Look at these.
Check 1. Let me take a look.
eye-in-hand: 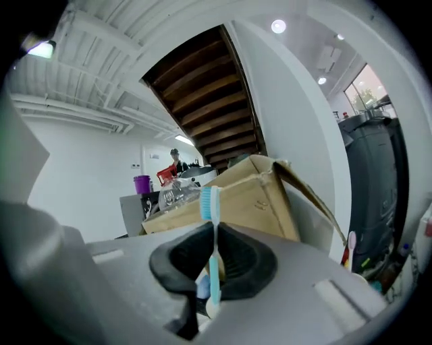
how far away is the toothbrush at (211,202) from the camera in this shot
0.104 m
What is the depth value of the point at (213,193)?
0.106 m
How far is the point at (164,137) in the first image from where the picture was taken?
2.644 m
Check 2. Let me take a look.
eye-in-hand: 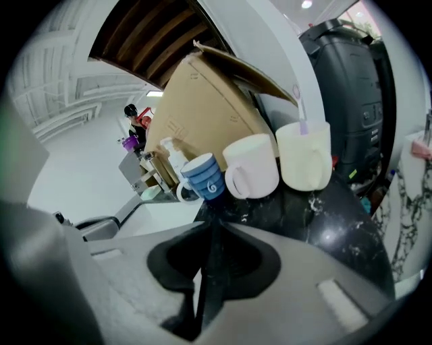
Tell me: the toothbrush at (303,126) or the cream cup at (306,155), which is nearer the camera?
The cream cup
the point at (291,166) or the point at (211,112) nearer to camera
The point at (291,166)
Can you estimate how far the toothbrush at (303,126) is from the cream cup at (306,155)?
0.068 m
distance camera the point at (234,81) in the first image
1.109 m
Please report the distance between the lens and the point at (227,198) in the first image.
0.154 m
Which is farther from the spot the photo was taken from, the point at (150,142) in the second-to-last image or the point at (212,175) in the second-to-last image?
The point at (150,142) in the second-to-last image
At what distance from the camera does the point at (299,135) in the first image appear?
0.503 m
